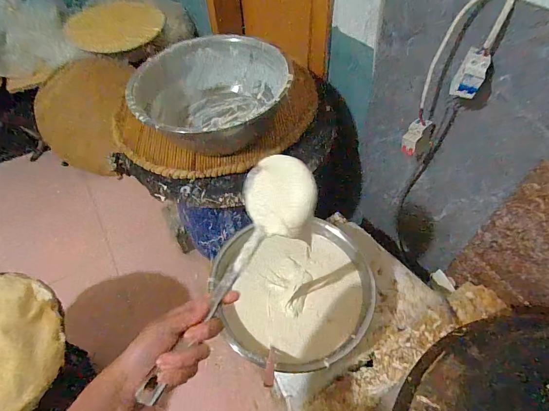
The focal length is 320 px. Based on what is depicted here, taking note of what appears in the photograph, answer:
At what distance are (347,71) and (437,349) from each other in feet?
2.487

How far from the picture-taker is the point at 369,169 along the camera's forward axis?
1.033 meters

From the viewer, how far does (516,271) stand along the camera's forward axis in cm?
72.7

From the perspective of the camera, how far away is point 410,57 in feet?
2.426

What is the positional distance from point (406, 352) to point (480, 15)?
0.689 metres

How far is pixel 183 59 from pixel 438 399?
37.28 inches

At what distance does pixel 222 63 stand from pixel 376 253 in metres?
0.716

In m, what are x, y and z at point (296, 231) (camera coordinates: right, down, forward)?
(0.032, 0.037, 0.466)

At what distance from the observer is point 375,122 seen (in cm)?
92.0

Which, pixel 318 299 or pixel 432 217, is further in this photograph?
pixel 432 217

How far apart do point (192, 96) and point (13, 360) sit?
782 millimetres

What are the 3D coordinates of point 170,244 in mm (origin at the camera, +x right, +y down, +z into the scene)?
(-478, 180, 1485)

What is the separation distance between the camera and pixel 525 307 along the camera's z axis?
2.420 ft

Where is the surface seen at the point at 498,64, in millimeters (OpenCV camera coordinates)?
(397, -250, 571)

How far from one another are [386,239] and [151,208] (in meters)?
1.003

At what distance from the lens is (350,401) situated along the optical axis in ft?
2.223

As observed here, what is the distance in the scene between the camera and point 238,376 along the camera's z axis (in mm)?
1139

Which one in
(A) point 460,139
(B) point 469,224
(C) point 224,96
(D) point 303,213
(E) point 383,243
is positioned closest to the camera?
(D) point 303,213

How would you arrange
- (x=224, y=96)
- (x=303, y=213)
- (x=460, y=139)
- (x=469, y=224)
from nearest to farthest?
(x=303, y=213)
(x=460, y=139)
(x=469, y=224)
(x=224, y=96)

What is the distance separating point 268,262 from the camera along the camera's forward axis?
0.800 m

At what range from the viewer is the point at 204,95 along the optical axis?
0.962 m

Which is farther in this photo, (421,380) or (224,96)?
(224,96)

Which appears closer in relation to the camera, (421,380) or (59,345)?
(421,380)
